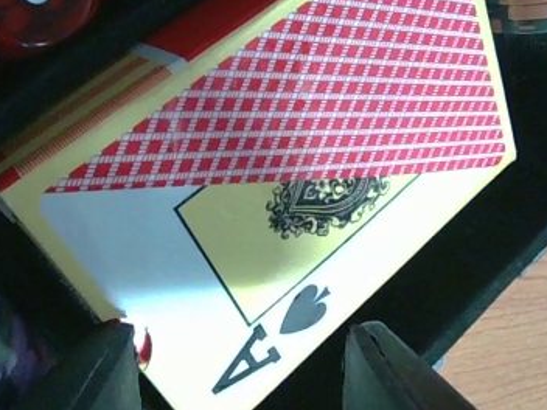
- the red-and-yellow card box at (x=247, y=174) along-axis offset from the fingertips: 1.1cm
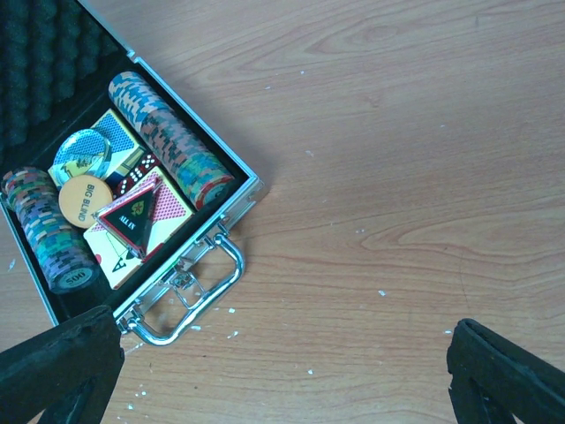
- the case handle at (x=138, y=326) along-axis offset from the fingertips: 12.3cm
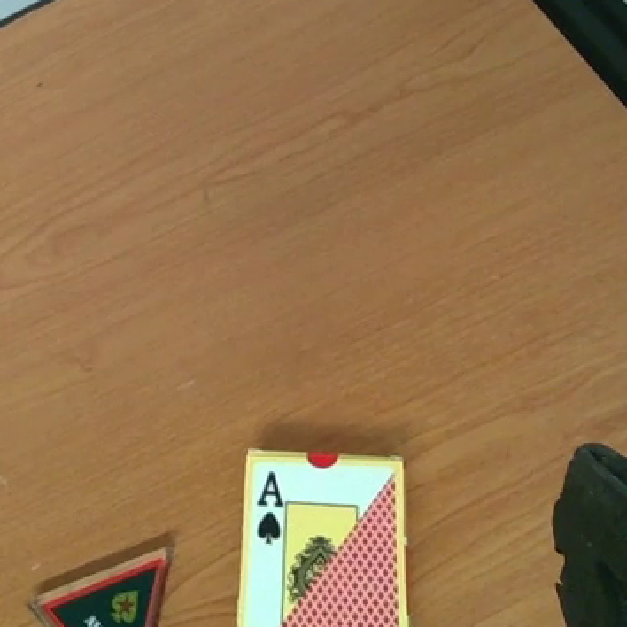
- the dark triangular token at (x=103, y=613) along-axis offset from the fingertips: 11.4cm
